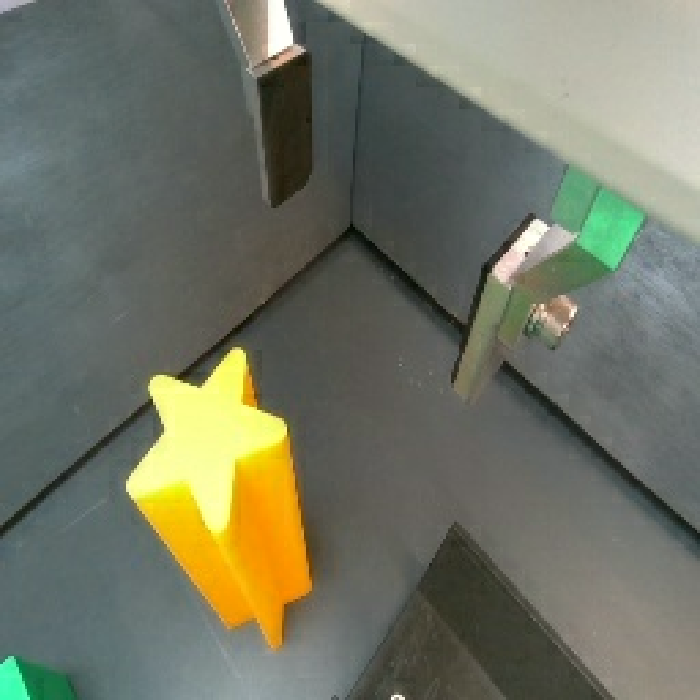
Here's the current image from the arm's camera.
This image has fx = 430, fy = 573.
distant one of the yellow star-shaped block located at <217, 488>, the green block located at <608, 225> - the yellow star-shaped block
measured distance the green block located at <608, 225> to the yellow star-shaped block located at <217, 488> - 11.9 centimetres
